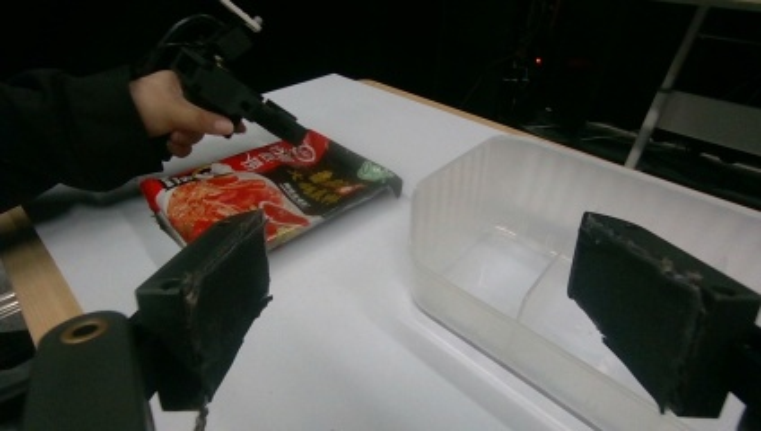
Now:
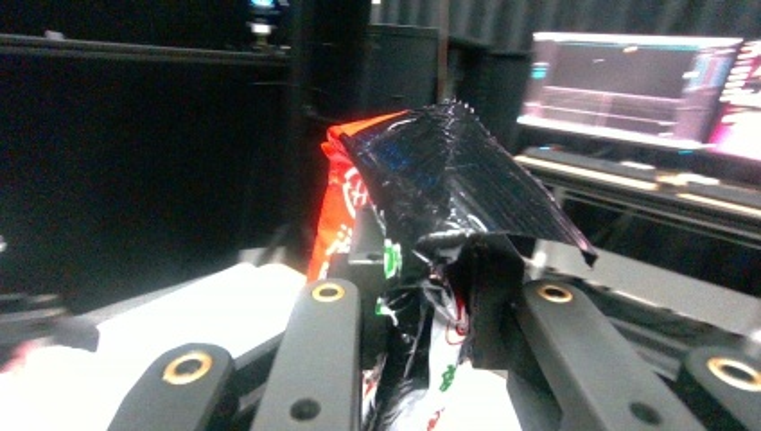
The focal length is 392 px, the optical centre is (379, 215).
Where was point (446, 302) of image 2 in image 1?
moved
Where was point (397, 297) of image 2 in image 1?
moved
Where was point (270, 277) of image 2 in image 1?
[362, 84]
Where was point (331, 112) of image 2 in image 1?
out of view
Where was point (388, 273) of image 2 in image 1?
moved
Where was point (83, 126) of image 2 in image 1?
out of view
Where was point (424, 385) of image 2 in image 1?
moved
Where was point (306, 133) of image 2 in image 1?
out of view
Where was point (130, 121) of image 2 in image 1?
out of view
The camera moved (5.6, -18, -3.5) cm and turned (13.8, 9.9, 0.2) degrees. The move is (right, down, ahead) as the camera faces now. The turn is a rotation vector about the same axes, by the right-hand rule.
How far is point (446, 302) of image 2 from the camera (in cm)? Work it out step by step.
In image 1: it moved, so can't triangulate
Depth by eye ≈ 8.1 cm
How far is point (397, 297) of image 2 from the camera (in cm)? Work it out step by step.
In image 1: it moved, so can't triangulate
Depth by eye ≈ 7.9 cm
